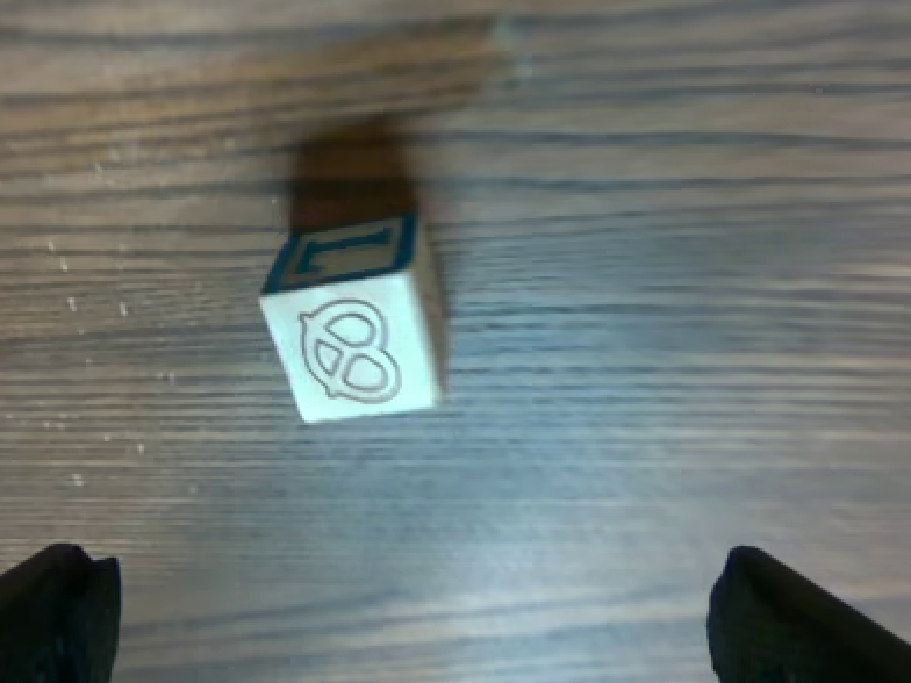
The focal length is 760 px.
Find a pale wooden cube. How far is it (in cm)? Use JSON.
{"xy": [349, 300], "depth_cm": 13.8}
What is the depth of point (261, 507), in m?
0.209
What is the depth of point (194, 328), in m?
0.182
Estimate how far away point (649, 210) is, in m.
0.155
